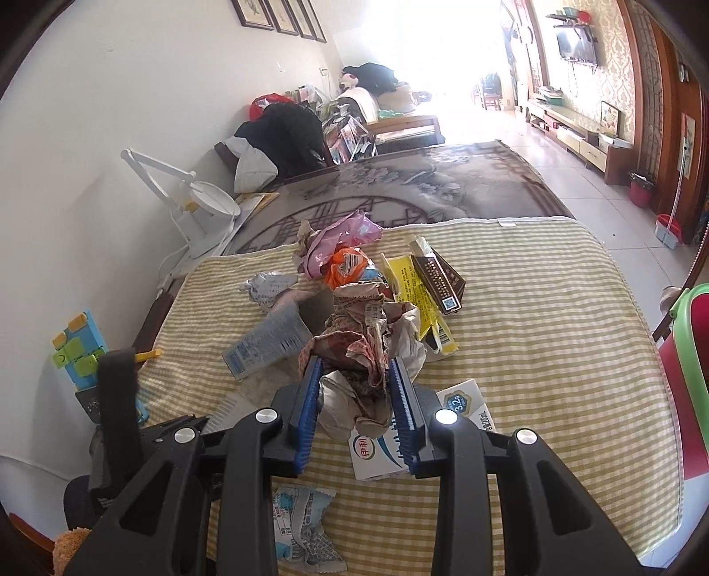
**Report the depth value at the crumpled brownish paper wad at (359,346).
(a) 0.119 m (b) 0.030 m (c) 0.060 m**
a

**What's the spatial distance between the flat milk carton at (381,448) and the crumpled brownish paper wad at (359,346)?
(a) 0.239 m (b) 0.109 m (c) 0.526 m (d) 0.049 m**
b

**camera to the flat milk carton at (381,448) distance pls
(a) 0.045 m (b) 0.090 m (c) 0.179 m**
c

